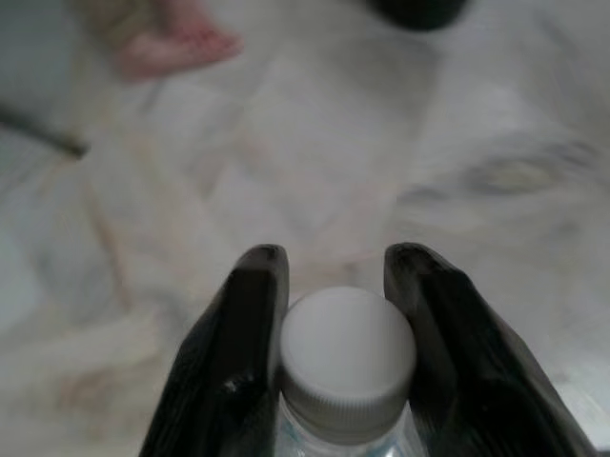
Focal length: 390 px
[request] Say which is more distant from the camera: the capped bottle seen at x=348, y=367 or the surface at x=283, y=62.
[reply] The surface at x=283, y=62 is farther.
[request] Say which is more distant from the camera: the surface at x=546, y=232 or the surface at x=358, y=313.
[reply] The surface at x=546, y=232 is farther.
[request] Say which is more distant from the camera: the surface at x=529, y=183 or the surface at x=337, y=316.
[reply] The surface at x=529, y=183 is farther.
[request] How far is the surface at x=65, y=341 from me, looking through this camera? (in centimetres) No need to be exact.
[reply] Approximately 76cm.
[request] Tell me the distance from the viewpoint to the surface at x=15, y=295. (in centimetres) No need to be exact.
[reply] 79cm.
